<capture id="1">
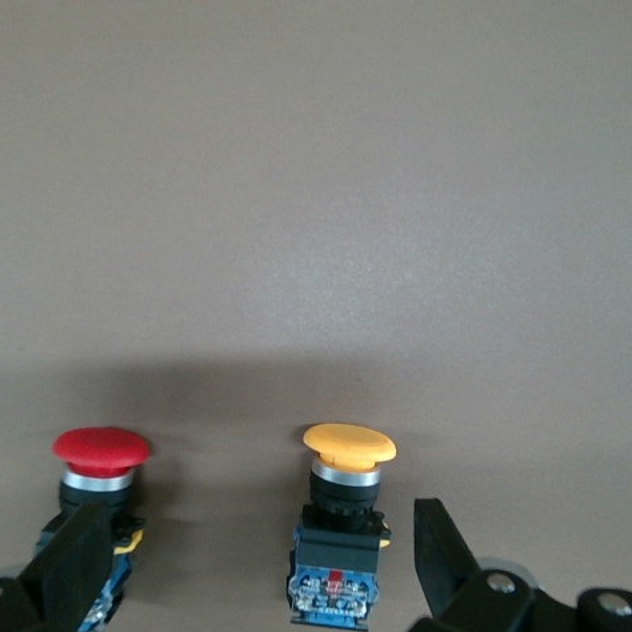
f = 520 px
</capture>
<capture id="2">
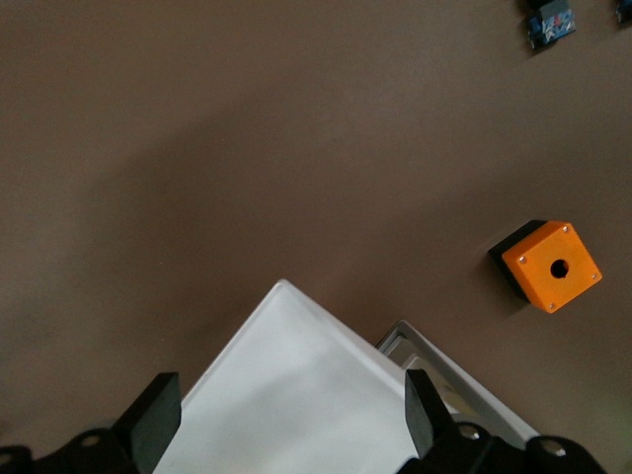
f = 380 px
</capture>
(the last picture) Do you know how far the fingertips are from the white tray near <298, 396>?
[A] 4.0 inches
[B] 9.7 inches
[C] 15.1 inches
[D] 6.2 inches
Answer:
A
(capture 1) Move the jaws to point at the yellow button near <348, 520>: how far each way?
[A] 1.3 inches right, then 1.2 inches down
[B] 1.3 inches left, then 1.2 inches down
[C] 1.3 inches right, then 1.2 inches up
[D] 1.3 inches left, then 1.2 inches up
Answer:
A
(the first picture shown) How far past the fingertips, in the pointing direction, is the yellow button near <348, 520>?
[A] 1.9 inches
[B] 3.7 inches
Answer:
A
